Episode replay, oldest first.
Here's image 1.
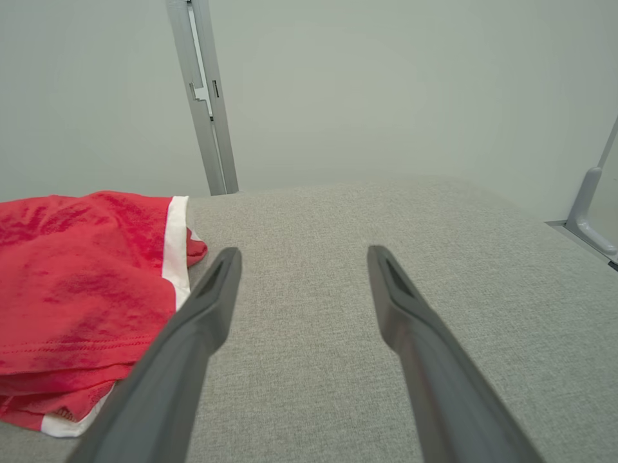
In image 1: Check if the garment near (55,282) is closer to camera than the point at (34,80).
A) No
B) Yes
B
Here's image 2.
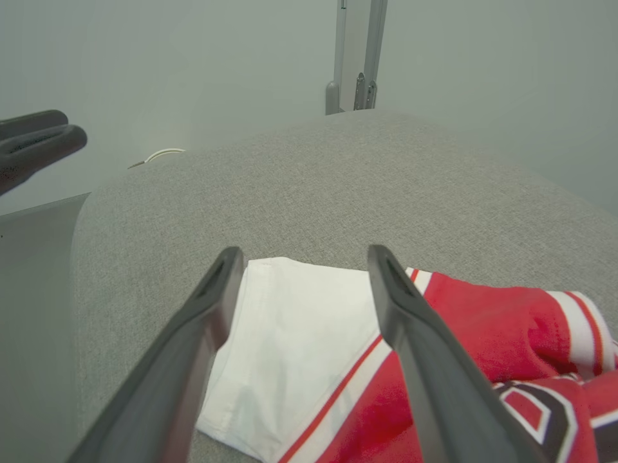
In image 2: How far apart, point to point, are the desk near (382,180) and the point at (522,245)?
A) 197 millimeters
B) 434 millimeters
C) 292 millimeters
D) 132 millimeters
D
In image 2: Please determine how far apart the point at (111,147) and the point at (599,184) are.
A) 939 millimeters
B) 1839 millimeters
A
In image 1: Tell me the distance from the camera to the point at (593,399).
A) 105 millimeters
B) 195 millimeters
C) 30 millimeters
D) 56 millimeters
B
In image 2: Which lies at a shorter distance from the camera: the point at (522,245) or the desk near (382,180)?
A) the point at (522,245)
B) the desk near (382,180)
A
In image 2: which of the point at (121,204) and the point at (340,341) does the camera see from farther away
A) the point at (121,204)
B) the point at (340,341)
A
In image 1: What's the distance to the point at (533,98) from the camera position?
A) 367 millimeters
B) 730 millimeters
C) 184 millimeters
B
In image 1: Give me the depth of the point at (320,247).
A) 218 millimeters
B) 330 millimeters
B
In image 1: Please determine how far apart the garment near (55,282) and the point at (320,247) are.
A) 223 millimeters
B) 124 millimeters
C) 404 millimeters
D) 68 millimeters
A
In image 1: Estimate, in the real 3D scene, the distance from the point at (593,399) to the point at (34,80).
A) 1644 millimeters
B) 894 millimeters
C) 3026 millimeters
B
